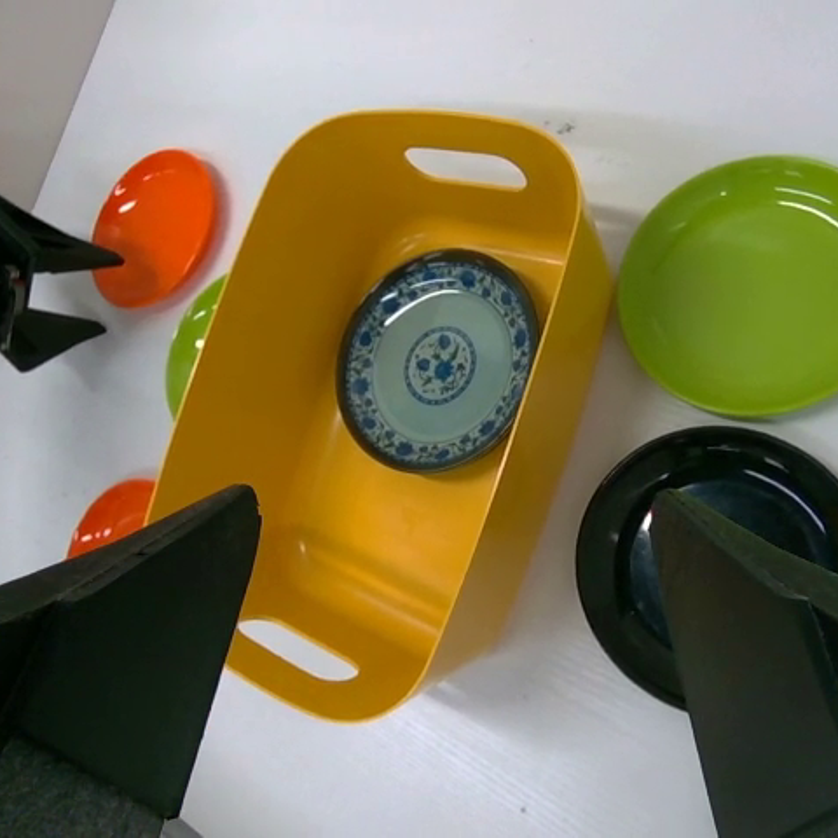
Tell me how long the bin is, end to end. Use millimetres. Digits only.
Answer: 317
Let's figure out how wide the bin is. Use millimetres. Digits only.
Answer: 226
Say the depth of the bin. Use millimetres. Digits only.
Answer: 459
